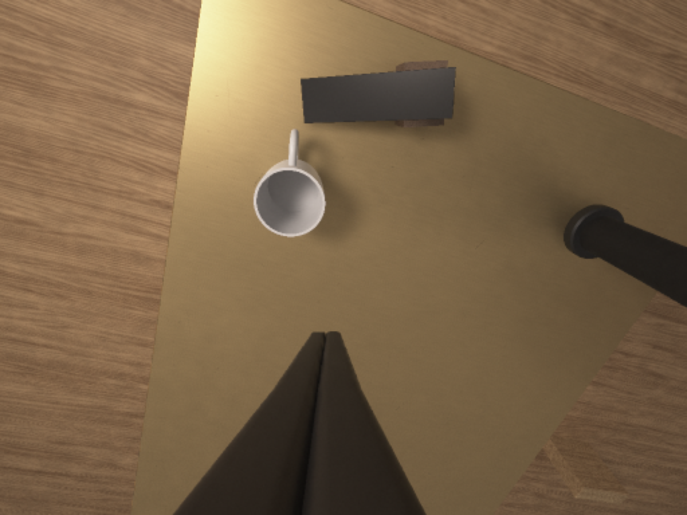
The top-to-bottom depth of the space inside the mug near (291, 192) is 9.0 cm.
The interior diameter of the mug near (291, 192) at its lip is 8.2 cm.
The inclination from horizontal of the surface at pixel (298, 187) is 0°.
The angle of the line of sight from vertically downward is 24°.
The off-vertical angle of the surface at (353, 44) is 90°.
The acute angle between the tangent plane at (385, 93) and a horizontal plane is 24°.
